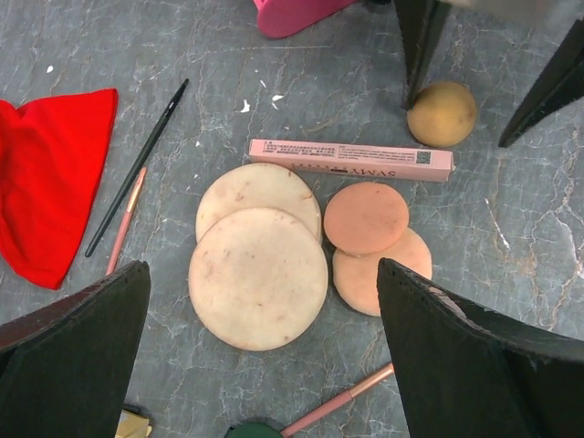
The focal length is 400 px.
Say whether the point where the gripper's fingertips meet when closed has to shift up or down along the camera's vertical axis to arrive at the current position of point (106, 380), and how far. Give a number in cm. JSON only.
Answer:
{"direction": "down", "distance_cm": 2.5}

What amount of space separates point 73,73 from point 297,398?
13.03 inches

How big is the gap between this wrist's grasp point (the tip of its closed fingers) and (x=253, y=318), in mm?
99

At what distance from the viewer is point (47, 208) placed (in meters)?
0.309

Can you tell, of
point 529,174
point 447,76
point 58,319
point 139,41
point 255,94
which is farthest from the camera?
point 139,41

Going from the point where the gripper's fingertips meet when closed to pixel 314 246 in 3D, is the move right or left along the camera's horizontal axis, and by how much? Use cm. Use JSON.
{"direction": "right", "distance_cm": 2.5}

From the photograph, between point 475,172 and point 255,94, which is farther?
point 255,94

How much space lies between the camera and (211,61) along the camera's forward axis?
1.038 feet

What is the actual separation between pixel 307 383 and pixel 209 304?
0.080m

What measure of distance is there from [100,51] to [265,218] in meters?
0.235

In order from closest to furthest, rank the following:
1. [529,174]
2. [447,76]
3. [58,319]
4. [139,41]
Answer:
[58,319] < [529,174] < [447,76] < [139,41]

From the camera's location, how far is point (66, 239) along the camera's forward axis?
302 mm

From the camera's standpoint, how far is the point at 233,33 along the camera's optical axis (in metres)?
0.318

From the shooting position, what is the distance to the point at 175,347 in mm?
270

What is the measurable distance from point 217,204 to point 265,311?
83 mm

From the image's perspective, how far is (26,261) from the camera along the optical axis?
0.301 metres

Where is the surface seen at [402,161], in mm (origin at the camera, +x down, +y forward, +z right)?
(-36, 248, 68)

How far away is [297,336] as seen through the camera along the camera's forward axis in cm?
23.4

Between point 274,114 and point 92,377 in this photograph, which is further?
point 274,114

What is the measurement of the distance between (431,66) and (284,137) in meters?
0.112

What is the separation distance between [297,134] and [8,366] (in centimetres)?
24.5

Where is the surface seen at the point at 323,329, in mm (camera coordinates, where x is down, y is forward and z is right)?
(71, 254, 20)

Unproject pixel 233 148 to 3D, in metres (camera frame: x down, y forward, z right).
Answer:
(-0.053, 0.295, -0.045)

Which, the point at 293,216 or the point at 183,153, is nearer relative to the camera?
the point at 293,216

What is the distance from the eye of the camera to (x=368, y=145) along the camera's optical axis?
0.254 m

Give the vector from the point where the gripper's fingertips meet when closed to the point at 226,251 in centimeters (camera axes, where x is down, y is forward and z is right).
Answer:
(0.1, 10.0, -3.0)

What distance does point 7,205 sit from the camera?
31.6cm
